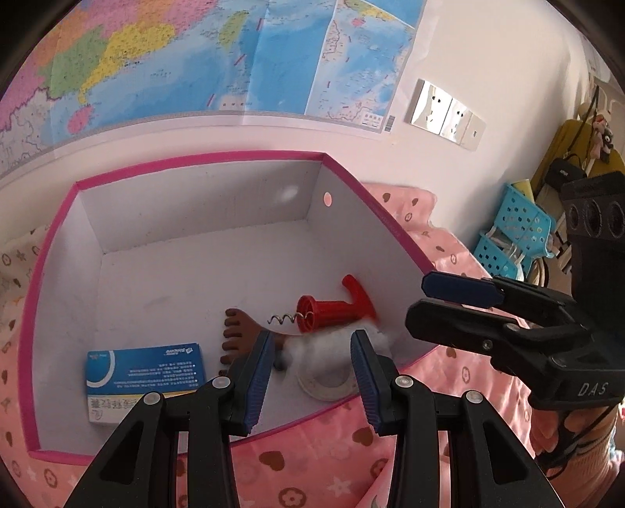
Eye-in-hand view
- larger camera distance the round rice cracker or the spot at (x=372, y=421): no round rice cracker in this image
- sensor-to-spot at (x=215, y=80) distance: 175 mm
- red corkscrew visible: yes
